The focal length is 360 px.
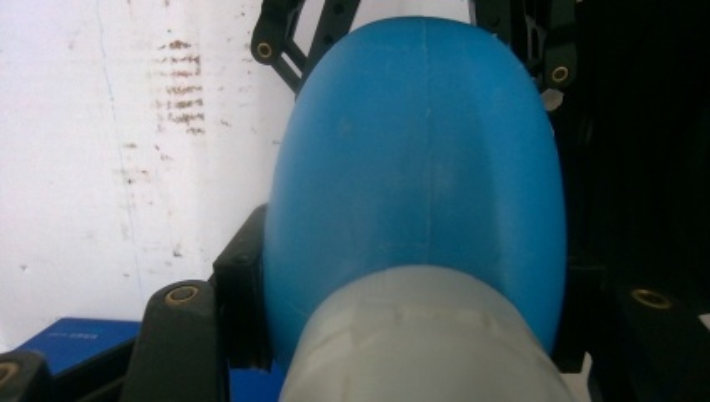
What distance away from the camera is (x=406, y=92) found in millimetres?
71

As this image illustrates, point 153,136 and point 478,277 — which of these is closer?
point 478,277

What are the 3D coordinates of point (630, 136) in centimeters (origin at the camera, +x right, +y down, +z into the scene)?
(28.8, -6.9, 37.8)

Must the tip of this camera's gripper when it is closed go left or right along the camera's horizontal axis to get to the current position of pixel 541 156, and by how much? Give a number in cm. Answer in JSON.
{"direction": "right", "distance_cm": 2.8}

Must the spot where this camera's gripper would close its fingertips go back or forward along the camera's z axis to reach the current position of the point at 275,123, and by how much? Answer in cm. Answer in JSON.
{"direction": "forward", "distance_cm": 27.2}

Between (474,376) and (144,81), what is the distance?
425 millimetres

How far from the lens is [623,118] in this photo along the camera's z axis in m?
0.377

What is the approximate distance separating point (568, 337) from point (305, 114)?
0.245 ft

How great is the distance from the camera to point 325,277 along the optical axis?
69 millimetres

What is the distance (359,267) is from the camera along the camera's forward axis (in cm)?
6.8

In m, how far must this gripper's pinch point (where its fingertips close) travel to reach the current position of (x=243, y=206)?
0.327

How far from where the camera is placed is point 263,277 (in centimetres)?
7.9

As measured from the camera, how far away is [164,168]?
395mm

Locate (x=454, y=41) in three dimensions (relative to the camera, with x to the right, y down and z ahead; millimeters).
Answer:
(21, -33, 75)

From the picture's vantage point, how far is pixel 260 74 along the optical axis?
1.221 ft

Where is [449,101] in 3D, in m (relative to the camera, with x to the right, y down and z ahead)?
(0.018, -0.019, 0.070)

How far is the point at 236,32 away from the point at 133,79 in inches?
4.69

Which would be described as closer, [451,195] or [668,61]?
[451,195]

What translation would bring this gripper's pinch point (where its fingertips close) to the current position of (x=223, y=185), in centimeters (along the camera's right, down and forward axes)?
(-15.6, -2.6, 29.0)

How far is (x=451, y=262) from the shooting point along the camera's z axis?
0.066 meters

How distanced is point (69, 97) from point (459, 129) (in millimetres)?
455

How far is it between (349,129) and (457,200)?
0.97 inches

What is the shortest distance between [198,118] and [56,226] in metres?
0.218

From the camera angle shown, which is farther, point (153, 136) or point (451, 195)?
point (153, 136)

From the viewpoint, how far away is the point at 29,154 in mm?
397
